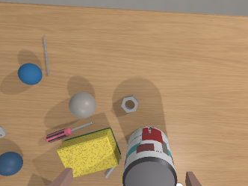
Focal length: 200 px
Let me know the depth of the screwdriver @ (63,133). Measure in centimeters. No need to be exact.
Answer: 35 centimeters
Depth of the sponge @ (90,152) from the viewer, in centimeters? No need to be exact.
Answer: 33 centimeters
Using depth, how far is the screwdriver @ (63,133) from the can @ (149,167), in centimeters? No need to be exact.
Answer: 18 centimeters
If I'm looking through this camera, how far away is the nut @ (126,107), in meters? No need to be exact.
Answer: 0.33 meters
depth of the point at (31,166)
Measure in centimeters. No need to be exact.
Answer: 39 centimeters
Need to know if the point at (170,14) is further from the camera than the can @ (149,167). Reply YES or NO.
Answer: YES
